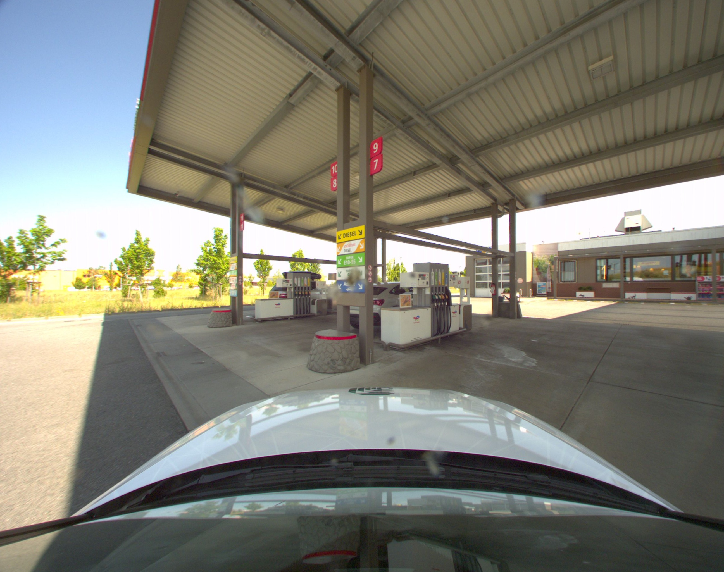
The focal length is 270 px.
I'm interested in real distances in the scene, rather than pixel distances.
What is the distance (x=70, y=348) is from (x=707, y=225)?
29.7 m

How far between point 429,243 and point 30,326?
52.9 feet

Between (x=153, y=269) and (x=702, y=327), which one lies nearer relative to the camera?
(x=702, y=327)

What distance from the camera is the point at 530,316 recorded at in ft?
37.0

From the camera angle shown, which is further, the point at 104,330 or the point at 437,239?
the point at 104,330

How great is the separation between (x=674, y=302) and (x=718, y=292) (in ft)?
9.54

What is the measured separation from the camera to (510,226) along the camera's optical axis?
1074 cm

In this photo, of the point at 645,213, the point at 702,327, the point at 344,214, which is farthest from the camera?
the point at 645,213

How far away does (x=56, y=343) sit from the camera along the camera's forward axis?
294 inches

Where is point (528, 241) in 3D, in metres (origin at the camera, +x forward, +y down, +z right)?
(21.85, -3.44, 13.06)

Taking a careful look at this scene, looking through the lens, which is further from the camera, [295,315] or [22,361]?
[295,315]

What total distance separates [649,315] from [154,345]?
17.6 meters

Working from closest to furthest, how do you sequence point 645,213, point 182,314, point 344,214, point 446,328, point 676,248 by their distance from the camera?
point 344,214, point 446,328, point 182,314, point 676,248, point 645,213

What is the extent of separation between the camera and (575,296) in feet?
66.2

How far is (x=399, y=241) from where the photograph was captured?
6938 mm

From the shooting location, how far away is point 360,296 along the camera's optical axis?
5162 mm

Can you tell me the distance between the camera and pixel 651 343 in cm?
628

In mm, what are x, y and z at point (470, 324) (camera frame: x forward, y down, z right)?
(9358, 1359, 3561)

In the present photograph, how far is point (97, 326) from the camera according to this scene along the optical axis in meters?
10.6

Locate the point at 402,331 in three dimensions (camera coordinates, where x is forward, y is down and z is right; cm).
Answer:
(608, 105, 79)

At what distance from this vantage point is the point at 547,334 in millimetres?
7424

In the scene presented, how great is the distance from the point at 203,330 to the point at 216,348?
3.30 metres

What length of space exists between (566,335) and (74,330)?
16051 millimetres
